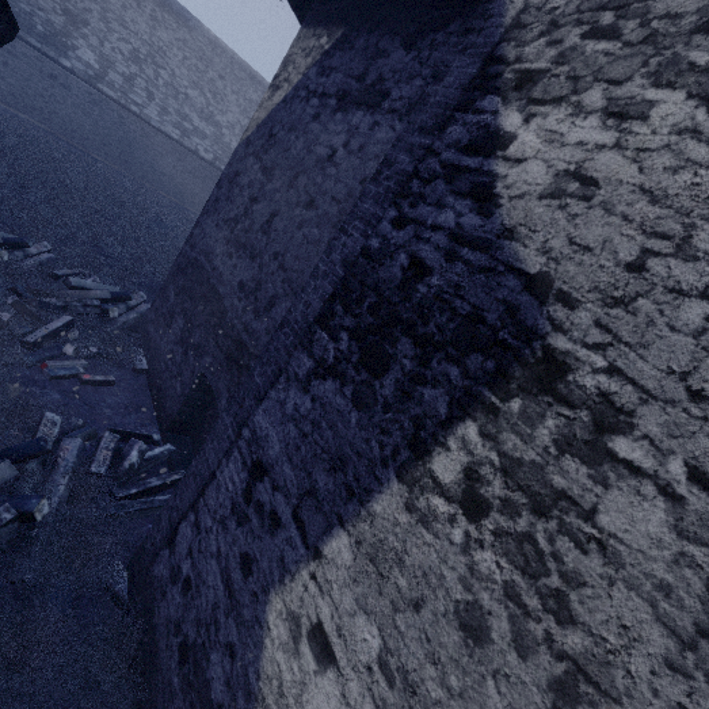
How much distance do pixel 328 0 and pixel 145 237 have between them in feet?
31.2

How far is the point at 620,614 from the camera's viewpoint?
1.47 metres

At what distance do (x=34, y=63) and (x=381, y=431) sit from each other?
27.1 meters

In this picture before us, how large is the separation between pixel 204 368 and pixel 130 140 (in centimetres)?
2268

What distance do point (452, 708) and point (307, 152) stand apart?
20.7 ft

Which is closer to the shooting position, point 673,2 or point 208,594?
point 673,2

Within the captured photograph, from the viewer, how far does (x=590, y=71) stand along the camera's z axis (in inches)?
93.3

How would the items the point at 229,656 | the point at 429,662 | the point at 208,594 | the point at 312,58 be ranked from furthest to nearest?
the point at 312,58, the point at 208,594, the point at 229,656, the point at 429,662

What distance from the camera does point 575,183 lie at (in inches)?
86.7

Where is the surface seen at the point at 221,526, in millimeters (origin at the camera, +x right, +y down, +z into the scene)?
(-1080, 1422, 3552)

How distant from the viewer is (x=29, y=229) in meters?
10.2

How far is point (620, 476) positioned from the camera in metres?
1.61

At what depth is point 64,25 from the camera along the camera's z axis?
21.8 meters

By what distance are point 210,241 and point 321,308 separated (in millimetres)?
5232

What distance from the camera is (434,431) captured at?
2324 millimetres

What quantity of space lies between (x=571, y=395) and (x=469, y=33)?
291 centimetres

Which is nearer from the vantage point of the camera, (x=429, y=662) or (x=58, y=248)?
(x=429, y=662)

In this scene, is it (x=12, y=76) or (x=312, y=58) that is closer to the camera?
(x=312, y=58)

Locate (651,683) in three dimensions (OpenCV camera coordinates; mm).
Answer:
(994, 1101, 1343)

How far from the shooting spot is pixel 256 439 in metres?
3.59

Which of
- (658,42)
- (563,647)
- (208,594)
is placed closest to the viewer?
(563,647)

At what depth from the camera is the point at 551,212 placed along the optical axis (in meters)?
2.25

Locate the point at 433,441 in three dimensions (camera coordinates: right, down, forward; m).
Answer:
(0.43, 0.47, 2.31)
